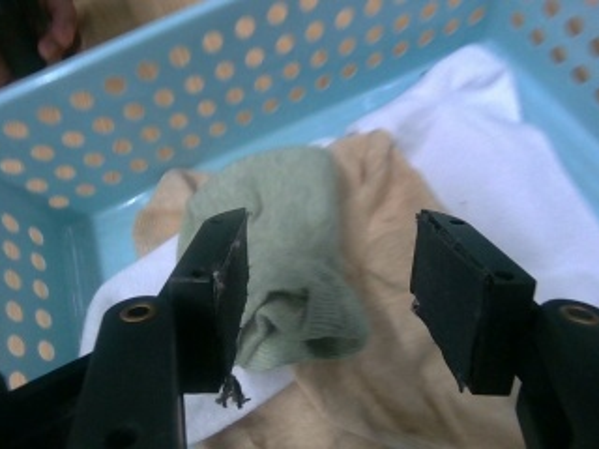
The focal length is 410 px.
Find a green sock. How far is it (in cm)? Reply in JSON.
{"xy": [289, 253], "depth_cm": 13.8}
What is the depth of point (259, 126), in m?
0.219
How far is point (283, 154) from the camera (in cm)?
16.0
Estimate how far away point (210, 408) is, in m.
0.144
